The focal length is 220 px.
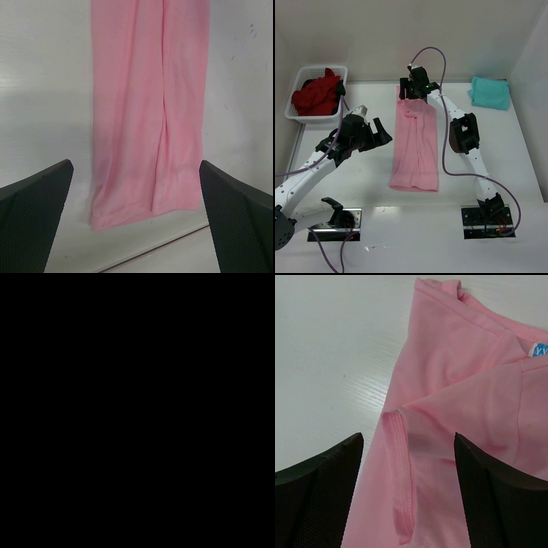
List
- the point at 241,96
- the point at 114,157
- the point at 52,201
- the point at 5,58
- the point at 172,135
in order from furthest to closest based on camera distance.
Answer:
1. the point at 241,96
2. the point at 172,135
3. the point at 114,157
4. the point at 5,58
5. the point at 52,201

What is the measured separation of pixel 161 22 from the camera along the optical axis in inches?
13.21

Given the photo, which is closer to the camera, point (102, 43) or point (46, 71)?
point (46, 71)

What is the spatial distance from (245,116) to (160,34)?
270 mm

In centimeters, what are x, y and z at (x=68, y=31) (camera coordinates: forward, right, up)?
(27.4, -8.3, 12.7)

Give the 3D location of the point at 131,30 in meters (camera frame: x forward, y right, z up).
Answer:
(0.314, -0.007, 0.149)

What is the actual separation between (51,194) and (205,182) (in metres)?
0.09

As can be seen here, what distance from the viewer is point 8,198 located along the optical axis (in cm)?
8.4

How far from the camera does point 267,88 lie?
50.6 centimetres

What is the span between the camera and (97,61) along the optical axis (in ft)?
0.97

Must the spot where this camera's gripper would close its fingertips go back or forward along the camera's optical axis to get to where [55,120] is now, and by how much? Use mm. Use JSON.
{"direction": "forward", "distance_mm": 130}

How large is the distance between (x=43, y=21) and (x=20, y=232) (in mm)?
249

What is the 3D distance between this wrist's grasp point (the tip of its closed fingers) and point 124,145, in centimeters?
18.2

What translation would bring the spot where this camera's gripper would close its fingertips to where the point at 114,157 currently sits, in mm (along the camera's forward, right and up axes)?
(176, -30, -13)

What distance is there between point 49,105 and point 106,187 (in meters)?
0.14

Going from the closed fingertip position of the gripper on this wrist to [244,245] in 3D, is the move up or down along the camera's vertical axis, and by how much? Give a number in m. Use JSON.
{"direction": "down", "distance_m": 0.022}

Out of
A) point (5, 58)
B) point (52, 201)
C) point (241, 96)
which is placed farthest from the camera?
point (241, 96)

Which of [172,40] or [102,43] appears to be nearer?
[102,43]

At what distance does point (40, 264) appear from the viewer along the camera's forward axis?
0.10 meters

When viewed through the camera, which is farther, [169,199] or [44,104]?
[169,199]

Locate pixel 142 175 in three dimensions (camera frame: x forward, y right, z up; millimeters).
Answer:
(353, 11, -61)

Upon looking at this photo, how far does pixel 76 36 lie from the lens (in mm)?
280

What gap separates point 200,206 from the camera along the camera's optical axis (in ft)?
1.44

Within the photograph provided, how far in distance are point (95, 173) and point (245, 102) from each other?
0.35m

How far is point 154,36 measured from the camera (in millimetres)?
332

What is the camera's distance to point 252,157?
50.9 centimetres

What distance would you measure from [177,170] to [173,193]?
42mm
